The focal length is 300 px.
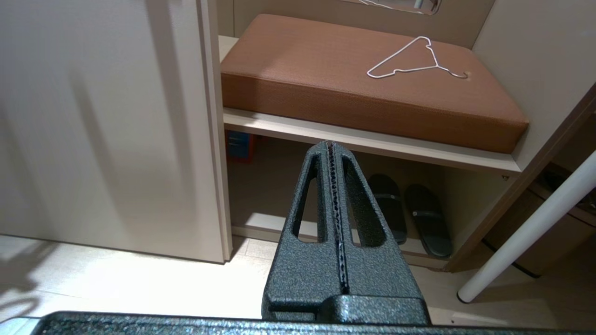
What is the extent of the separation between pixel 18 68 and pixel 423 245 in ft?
3.32

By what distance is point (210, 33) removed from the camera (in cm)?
45.3

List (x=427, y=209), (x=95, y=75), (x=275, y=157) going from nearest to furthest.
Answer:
(x=95, y=75)
(x=427, y=209)
(x=275, y=157)

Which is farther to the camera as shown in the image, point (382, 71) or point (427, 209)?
point (427, 209)

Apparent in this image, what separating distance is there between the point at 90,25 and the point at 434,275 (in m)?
1.02

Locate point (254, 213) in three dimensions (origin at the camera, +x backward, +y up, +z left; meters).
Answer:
(-0.949, -0.139, 0.139)

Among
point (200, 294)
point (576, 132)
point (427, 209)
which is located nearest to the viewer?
point (576, 132)

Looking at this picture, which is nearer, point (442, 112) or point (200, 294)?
point (442, 112)

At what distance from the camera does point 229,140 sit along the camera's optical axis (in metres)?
1.04

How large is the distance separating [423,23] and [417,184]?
528 mm

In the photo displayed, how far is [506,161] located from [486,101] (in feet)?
0.46

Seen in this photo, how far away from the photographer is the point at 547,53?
61.2 cm

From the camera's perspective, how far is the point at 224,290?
81.5cm

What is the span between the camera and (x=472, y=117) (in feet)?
2.06

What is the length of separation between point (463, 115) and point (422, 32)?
0.46 metres

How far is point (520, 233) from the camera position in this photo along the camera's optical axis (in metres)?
0.66

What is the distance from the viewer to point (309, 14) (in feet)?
3.13

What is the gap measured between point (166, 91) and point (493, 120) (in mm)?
647

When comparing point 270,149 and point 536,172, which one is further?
point 270,149

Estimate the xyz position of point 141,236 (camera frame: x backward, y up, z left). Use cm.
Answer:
(-80.8, -18.1, 42.5)

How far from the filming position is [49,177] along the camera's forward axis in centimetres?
68.0

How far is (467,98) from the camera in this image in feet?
2.15

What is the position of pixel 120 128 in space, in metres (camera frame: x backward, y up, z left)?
(-0.572, 0.078, 0.340)
